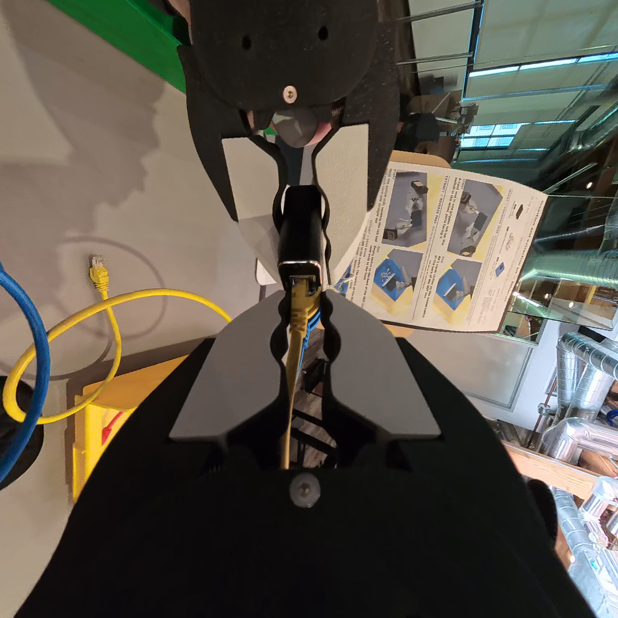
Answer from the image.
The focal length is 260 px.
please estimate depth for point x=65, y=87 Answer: Approximately 24.8 centimetres
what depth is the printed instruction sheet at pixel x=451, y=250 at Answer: Approximately 47.9 centimetres
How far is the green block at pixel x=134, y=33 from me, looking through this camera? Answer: Approximately 23.7 centimetres
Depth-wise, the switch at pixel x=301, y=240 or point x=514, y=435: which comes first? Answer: The switch at pixel x=301, y=240
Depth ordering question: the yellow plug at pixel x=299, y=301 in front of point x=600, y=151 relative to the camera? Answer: Yes
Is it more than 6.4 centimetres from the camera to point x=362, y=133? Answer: Yes
